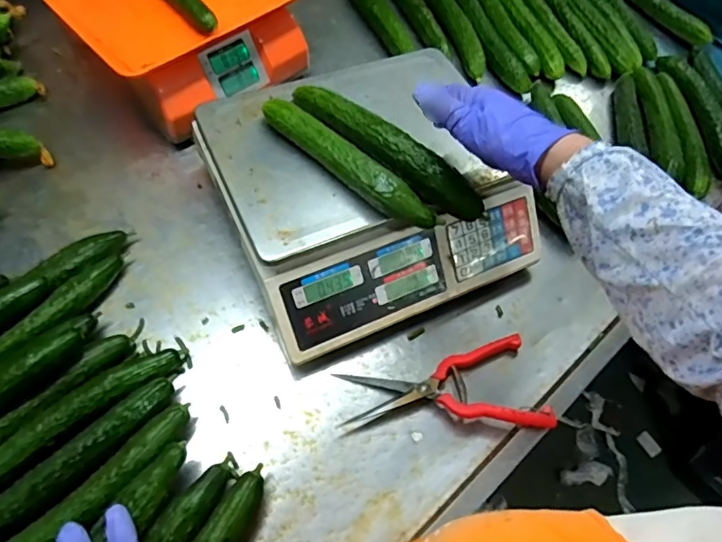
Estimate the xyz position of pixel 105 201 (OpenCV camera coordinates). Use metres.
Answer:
(-0.317, -0.086, 0.641)

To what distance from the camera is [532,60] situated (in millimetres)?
809

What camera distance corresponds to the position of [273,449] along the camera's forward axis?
1.720 ft

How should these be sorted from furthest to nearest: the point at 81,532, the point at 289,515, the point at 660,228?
the point at 289,515
the point at 81,532
the point at 660,228

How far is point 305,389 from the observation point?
55.8cm

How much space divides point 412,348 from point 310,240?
0.604ft

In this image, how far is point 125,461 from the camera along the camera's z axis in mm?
470

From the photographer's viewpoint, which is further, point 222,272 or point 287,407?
point 222,272

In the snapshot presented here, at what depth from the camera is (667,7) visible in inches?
35.01

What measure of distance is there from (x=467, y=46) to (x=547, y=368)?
0.508m

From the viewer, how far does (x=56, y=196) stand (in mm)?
641

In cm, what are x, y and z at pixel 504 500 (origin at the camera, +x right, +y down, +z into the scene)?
(34.4, 55.0, 123.8)

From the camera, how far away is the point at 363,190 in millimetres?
517

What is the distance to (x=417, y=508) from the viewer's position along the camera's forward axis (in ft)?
1.659

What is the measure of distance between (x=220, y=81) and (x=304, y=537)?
21.89 inches

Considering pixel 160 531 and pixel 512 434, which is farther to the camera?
pixel 512 434

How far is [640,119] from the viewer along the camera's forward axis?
30.59 inches

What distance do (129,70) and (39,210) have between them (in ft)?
0.670

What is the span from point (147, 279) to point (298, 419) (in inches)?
9.54

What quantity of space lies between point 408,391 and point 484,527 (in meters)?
0.301

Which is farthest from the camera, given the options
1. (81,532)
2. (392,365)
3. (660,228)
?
(392,365)

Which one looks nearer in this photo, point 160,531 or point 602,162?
point 602,162

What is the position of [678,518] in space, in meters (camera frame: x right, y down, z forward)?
(0.143, 0.112, 0.234)
